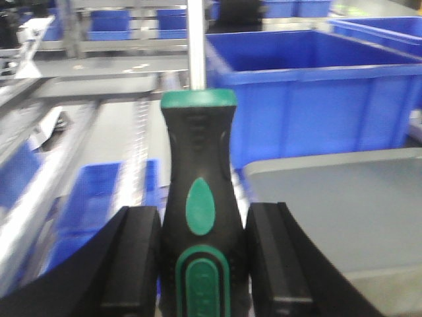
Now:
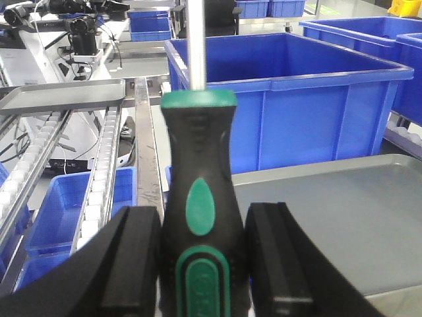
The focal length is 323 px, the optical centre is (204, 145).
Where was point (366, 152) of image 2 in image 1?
[390, 145]
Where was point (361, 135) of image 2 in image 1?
[386, 128]
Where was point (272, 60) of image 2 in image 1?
[298, 56]
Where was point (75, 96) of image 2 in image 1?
[107, 87]
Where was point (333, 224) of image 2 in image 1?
[355, 209]
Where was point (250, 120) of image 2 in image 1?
[276, 109]
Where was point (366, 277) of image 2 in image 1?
[385, 257]
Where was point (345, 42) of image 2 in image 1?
[374, 39]
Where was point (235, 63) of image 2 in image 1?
[261, 58]
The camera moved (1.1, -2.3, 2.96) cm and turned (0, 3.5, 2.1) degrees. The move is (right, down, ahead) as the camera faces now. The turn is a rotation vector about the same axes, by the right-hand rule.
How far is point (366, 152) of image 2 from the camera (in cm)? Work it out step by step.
Match in image 1: (390, 145)
Lens distortion: small
Without the rotation = (390, 145) rotated by (0, -3.5, -2.1) degrees = (364, 139)
Shift in y = 139 - 152 = -13 px
Pixels from centre = 139 - 145 = -6 px
Depth = (focal length * move down - pixels from centre * move ahead) / shift = (323 * (-2.3) - (-6) * 2.96) / (-13) = (-742.9 - (-17.76)) / (-13) = -725.14 / (-13) = 55.8 cm
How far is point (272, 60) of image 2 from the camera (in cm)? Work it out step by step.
Match in image 1: (298, 56)
Lens distortion: small
Without the rotation = (298, 56) rotated by (0, -3.5, -2.1) degrees = (274, 54)
Shift in y = 54 - 60 = -6 px, too small to triangulate
Depth by eye: about 92.5 cm
